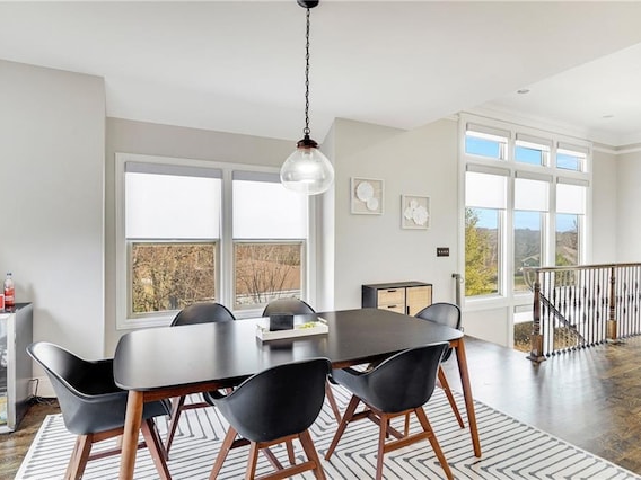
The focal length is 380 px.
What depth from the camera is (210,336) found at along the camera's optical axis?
230 cm

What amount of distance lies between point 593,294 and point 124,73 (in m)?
5.77

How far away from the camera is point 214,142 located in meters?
4.16

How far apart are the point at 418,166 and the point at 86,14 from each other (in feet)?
12.7

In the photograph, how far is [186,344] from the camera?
2139 millimetres

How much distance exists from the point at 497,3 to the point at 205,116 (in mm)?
2835

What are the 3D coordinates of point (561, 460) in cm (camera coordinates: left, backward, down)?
(-147, -229, 134)

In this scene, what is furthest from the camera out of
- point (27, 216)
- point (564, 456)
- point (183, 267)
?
point (183, 267)

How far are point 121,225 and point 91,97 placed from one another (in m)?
1.18

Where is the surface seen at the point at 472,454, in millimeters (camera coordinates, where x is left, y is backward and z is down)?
(-957, -2375, 1355)

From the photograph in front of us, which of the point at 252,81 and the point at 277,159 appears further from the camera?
the point at 277,159

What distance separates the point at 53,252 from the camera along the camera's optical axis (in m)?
3.14

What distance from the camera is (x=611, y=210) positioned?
7.04m

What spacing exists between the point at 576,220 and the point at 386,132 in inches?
171

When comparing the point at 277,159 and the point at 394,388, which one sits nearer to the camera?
the point at 394,388

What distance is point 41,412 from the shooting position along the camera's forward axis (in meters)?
2.97

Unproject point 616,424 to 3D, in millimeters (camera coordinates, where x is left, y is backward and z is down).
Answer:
(-2137, -2712, 1331)

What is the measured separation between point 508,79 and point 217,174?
3009 mm

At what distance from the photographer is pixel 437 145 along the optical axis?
520 cm

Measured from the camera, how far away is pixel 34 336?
3.10 meters

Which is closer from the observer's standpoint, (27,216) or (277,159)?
(27,216)

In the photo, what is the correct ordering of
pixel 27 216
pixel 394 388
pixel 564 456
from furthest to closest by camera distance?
pixel 27 216 > pixel 564 456 > pixel 394 388

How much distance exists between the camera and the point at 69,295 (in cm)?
318
